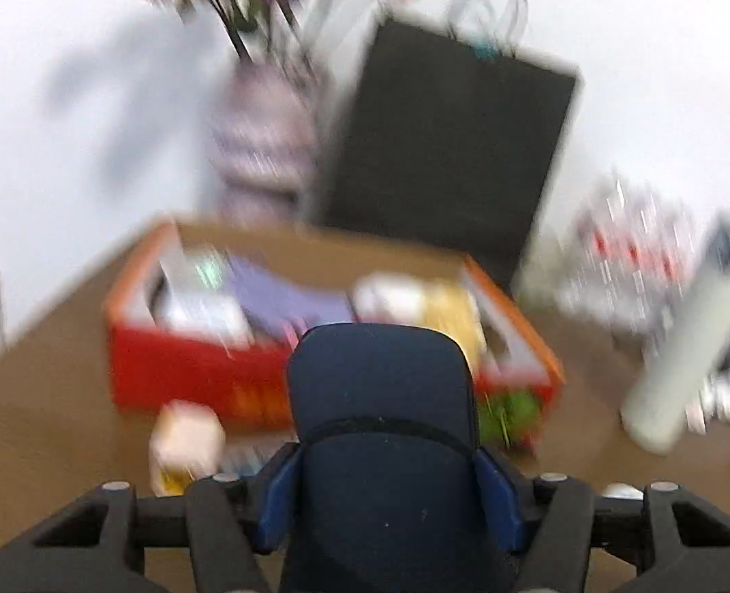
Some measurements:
In this photo, of the dark navy case seen at (383, 418) and the spot at pixel (43, 409), the more distant one is the spot at pixel (43, 409).
In this photo, of the spot at pixel (103, 195) and the red box seen at (174, 365), the more distant one is the spot at pixel (103, 195).
In this photo, of the spot at pixel (348, 56) and the spot at pixel (135, 324), the more distant one is the spot at pixel (348, 56).
In this photo, of the spot at pixel (511, 153) and the spot at pixel (523, 446), the more distant one is the spot at pixel (511, 153).
